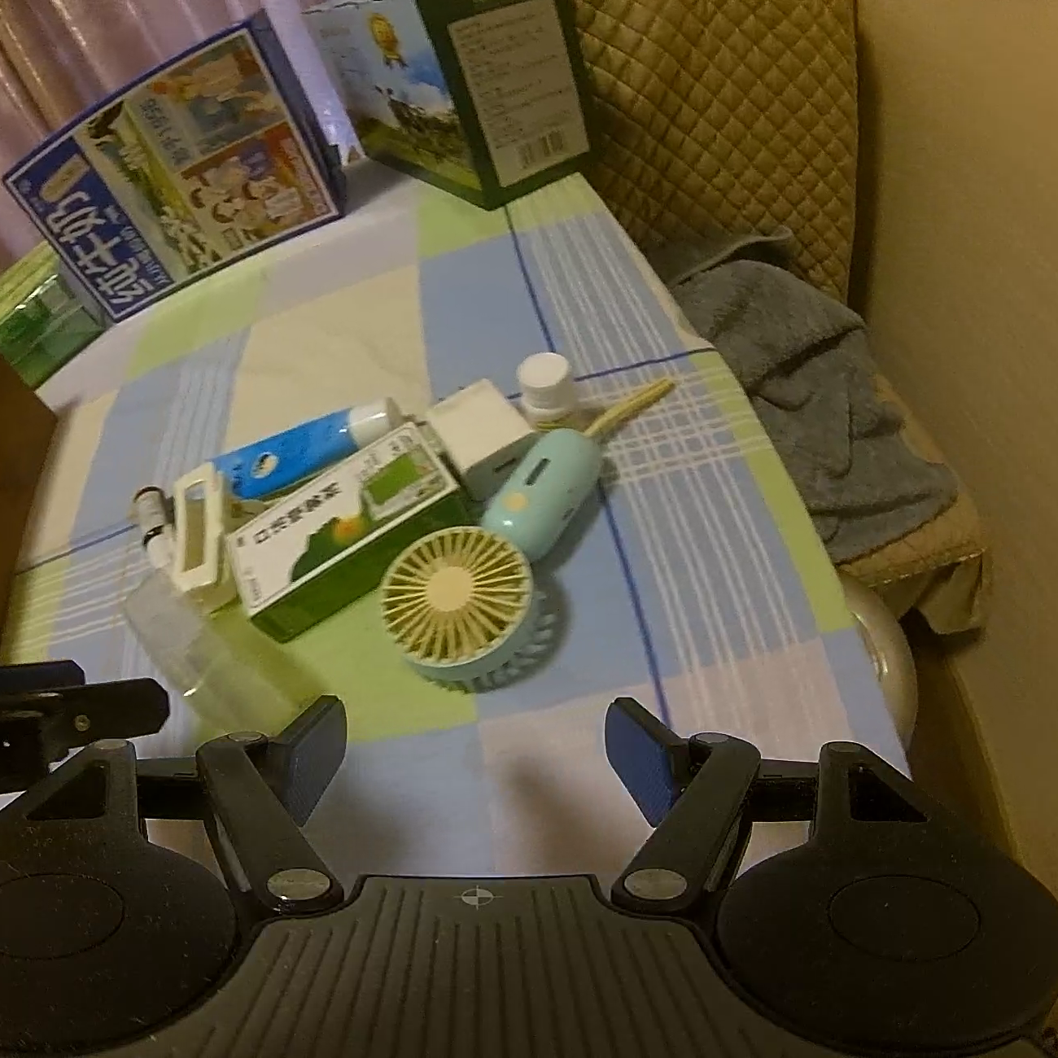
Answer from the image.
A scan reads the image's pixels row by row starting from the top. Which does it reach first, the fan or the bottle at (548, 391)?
the bottle
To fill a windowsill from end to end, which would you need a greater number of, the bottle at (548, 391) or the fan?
the bottle
